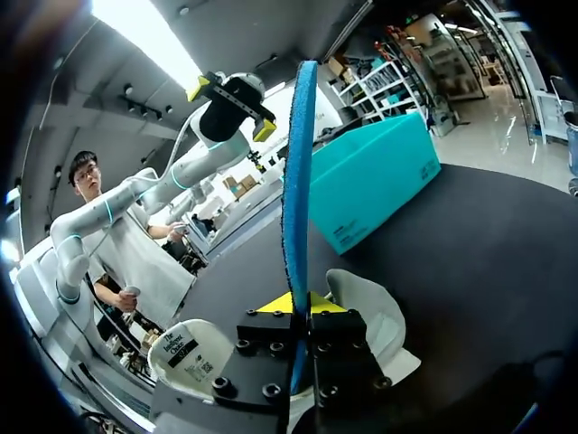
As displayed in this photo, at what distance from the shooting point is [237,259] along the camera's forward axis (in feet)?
2.284

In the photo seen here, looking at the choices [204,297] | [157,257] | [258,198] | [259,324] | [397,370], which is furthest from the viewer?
[258,198]

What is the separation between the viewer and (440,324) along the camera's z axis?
13.6 centimetres

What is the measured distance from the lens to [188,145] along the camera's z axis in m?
3.923

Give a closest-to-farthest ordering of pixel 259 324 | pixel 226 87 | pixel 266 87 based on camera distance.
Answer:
1. pixel 259 324
2. pixel 226 87
3. pixel 266 87

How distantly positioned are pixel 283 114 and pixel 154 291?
4.651m

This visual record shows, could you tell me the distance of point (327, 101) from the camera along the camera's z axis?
13.729 feet

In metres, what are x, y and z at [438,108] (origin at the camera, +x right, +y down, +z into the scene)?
(2.086, -1.753, 1.980)

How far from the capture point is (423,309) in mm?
163

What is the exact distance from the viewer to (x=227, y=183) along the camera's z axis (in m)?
4.188

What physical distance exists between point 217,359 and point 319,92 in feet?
17.384

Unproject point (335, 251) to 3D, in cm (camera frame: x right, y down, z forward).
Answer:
(6.2, 5.6, 36.1)

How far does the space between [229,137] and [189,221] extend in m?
1.986

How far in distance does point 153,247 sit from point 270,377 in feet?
3.517

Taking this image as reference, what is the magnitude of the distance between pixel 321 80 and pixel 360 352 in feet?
17.835

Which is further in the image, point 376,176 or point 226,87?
point 376,176

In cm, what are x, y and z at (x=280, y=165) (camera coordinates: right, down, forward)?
(-23.1, -57.2, 185.3)

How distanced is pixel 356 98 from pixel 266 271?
4783mm

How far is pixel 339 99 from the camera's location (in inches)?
163.17

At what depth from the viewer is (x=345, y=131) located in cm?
308.4

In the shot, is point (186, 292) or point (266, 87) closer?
point (186, 292)

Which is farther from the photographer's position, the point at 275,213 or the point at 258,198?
the point at 258,198

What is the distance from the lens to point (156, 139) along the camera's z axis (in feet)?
10.913
